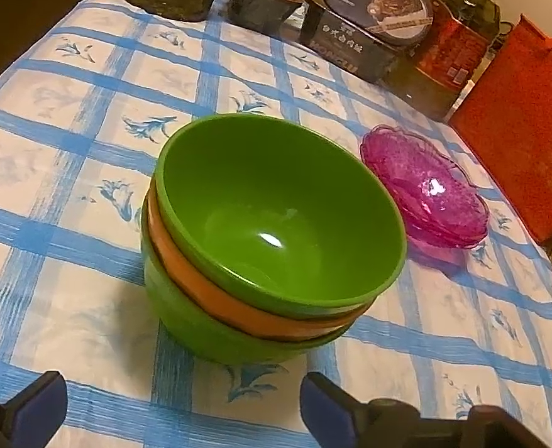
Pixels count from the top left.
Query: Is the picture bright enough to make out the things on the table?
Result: Yes, the scene is well lit and the objects on the table are easy to make out.
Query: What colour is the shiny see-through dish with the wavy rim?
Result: Pinkish purple
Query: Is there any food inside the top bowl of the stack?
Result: No, the top bowl is empty.
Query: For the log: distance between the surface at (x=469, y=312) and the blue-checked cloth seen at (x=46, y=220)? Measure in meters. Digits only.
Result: 0.423
